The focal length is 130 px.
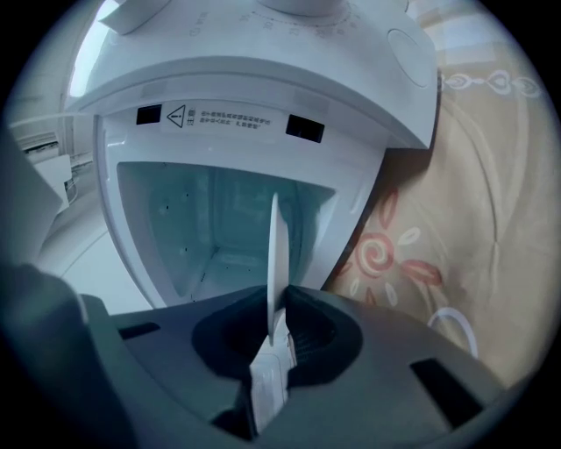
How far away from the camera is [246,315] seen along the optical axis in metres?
0.07

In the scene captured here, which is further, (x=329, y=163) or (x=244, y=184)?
(x=244, y=184)

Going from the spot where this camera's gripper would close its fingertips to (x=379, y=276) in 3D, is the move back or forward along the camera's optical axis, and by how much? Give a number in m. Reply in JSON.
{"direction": "back", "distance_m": 0.020}

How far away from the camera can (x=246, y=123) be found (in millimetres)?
61

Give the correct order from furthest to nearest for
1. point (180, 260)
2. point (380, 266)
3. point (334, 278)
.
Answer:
point (180, 260)
point (334, 278)
point (380, 266)

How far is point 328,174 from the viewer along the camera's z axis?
80 mm

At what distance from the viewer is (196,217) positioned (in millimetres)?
293

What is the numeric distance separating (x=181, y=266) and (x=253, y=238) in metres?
0.21

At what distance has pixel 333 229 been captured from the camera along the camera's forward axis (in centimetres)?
10.2

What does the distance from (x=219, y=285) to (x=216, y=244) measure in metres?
0.14

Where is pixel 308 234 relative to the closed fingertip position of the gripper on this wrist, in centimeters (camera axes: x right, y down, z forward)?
(3.4, -4.2, 1.8)

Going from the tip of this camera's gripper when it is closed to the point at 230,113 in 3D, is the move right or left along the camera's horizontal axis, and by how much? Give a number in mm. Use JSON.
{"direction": "left", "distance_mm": 20}

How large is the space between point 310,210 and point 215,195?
28.2cm

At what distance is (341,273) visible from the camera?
134 mm

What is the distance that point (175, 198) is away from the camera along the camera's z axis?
7.67 inches

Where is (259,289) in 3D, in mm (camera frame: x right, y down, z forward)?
(-16, 49, 89)

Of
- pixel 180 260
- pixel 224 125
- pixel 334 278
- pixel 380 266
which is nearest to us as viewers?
pixel 224 125

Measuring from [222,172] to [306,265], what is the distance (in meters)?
0.29

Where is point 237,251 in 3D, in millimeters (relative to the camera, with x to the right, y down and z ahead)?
(-129, 87, 387)

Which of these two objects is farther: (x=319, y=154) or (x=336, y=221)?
(x=336, y=221)

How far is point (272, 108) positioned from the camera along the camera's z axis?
0.06m

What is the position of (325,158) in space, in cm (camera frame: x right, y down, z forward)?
(2.8, -4.0, 7.4)

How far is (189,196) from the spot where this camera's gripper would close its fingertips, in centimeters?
25.4

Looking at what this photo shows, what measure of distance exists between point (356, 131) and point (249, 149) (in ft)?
0.21

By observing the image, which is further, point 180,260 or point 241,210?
point 241,210

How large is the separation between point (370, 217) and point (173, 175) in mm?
273

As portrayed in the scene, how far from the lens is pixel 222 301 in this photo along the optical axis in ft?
0.22
